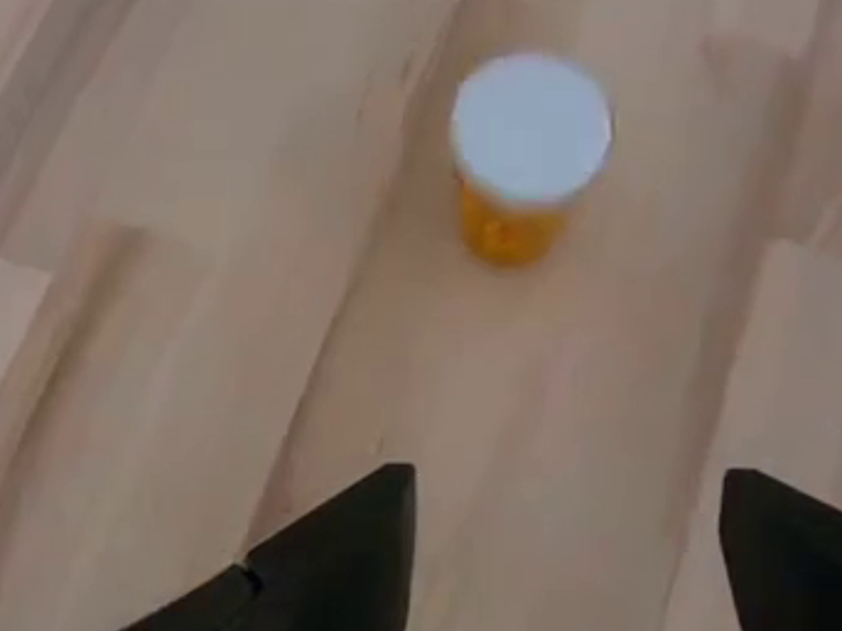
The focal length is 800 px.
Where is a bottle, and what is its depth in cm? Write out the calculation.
Position in the image: (529, 150)
Edge pixels: (455, 159), (605, 159)
Size in pixels = 605 − 455 = 150 px
Actual size ≈ 4.2 cm
Distance from the camera = focal length × actual size / size in pixels = 800 × 4.2 / 150 = 22.4 cm
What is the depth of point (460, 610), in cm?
25.9
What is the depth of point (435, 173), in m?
0.289
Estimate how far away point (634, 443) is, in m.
0.277
